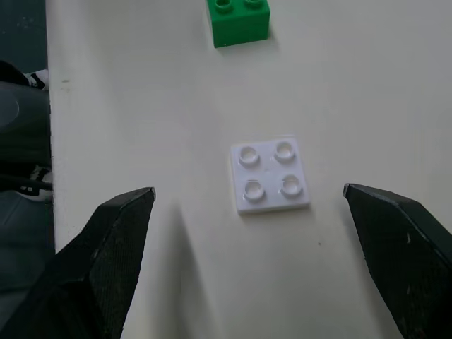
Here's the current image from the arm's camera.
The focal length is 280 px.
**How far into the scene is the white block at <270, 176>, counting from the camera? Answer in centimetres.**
12.4 centimeters.

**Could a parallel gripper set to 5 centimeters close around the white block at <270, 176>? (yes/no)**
Yes.

